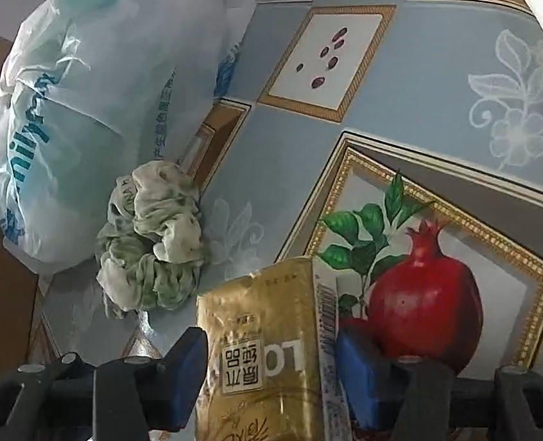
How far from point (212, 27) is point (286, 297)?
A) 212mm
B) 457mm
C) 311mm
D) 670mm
A

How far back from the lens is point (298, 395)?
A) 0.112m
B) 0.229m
A

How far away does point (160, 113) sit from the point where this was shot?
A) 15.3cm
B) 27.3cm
B

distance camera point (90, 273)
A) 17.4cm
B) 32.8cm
B

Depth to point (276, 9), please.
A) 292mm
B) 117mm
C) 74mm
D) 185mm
A

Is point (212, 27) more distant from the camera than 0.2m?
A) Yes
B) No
A

